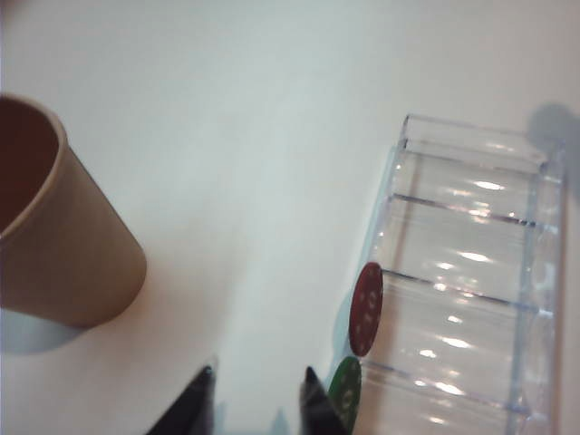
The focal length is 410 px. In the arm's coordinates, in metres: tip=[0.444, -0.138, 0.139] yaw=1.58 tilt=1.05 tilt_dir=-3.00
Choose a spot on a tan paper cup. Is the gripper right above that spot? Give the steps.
Tan paper cup: pixel (63, 245)
Spot straight below the gripper: (321, 420)
Error right in the image ≈ -0.075 m
Error up in the image ≈ 0.047 m
Image right, in the arm's axes = (cos(yaw), sin(yaw)) = (cos(1.58), sin(1.58)) = (-0.009, 1.000)
Image up, in the arm's axes = (-sin(yaw), cos(yaw)) = (-1.000, -0.009)
Move = error right × image right + error up × image up = -0.075 × (-0.009, 1.000) + 0.047 × (-1.000, -0.009) = (-0.046, -0.075) m
New position = tip + move = (0.444, -0.138) + (-0.046, -0.075) = (0.398, -0.213) m
Distance to move = √((-0.046)² + (-0.075)²) = 0.088 m
Lined up (within 0.02 m)? 0.088 ≥ 0.02, so no
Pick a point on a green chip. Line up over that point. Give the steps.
Green chip: pixel (344, 390)
Spot straight below the gripper: (321, 420)
Error right in the image ≈ 0.013 m
Error up in the image ≈ 0.008 m
Image right, in the arm's axes = (cos(yaw), sin(yaw)) = (cos(1.58), sin(1.58)) = (-0.009, 1.000)
Image up, in the arm's axes = (-sin(yaw), cos(yaw)) = (-1.000, -0.009)
Move = error right × image right + error up × image up = 0.013 × (-0.009, 1.000) + 0.008 × (-1.000, -0.009) = (-0.008, 0.013) m
New position = tip + move = (0.444, -0.138) + (-0.008, 0.013) = (0.436, -0.125) m
Distance to move = √((-0.008)² + 0.013²) = 0.015 m
Lined up already (within 0.02 m)? 0.015 < 0.02, so yes
